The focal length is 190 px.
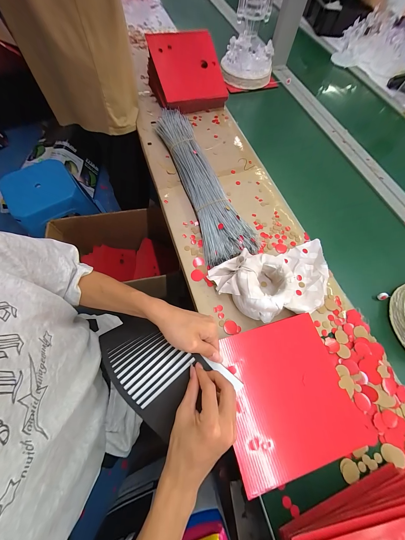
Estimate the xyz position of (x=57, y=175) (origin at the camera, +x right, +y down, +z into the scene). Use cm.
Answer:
(-71.0, -46.4, 94.9)

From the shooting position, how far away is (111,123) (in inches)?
24.19

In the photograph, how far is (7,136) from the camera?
1.72 m

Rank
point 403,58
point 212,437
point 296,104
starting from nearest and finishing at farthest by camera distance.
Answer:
point 212,437 → point 296,104 → point 403,58

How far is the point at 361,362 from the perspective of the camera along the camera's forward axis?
0.39 meters

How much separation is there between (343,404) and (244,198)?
0.51 metres

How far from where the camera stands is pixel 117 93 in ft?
1.88

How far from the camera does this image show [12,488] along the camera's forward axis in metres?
0.14

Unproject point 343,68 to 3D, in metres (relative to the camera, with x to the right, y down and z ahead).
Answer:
(0.640, -0.915, 0.880)

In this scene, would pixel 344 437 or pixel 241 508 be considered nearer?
pixel 344 437

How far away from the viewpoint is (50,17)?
419mm

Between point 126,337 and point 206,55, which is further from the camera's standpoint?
point 206,55

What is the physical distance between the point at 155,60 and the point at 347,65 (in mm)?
845

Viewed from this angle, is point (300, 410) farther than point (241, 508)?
No

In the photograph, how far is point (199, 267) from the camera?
0.46m

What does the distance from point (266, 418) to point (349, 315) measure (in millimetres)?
287

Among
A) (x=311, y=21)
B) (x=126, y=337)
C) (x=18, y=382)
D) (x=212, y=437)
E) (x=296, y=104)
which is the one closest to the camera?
(x=18, y=382)

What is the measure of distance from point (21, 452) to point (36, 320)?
114 mm

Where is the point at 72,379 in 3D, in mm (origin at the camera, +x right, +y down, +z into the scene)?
(-166, 140, 248)

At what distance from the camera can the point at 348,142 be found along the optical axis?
69.1 cm

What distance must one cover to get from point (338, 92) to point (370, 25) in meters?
0.24

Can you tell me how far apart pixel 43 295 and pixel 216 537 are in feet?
1.60

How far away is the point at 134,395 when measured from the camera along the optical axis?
293 millimetres
